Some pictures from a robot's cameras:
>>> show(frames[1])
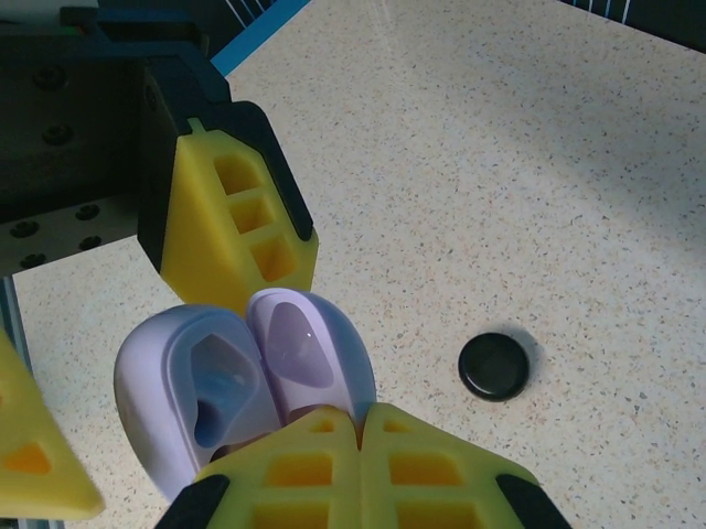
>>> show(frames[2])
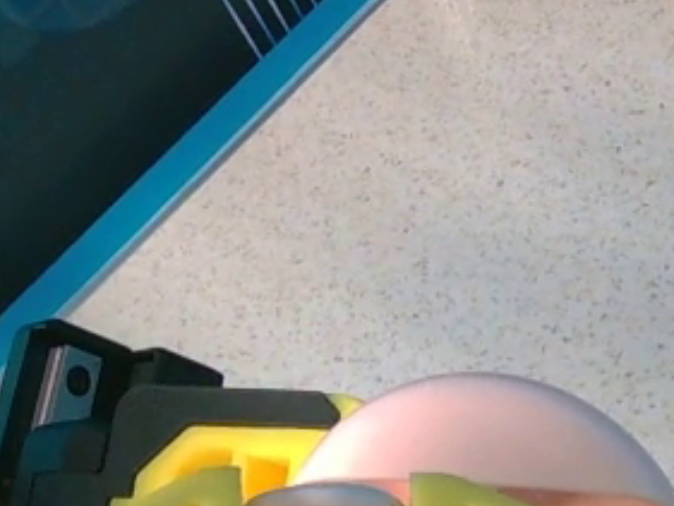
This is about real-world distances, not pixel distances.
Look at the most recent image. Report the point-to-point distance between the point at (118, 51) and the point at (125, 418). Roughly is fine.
around 62 cm
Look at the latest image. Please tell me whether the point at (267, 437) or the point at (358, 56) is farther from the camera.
the point at (358, 56)
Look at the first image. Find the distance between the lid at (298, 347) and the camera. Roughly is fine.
around 9 cm
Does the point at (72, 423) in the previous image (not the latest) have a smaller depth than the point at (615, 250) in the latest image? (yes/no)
yes
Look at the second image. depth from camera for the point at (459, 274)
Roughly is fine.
around 59 cm
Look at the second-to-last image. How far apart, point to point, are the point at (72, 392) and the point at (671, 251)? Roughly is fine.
around 57 cm
